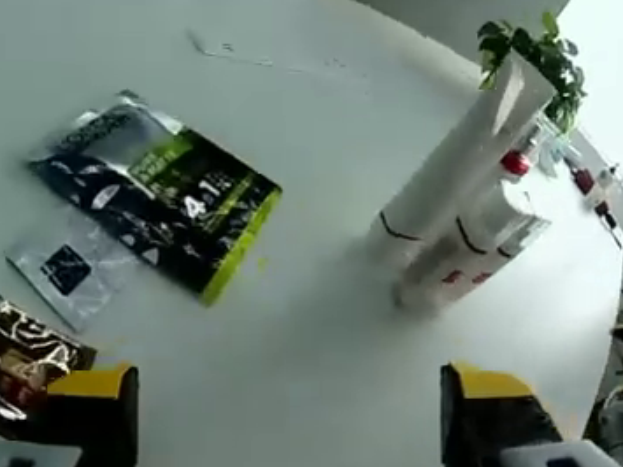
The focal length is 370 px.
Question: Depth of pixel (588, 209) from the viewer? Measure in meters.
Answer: 1.013 meters.

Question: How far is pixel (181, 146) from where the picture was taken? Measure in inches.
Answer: 10.3 inches.

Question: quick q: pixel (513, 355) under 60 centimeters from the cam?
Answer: Yes.

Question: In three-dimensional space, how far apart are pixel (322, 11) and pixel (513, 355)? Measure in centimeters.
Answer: 76.9 centimeters.

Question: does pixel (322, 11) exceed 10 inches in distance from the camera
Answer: Yes.

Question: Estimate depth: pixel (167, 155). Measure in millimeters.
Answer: 248 millimeters.

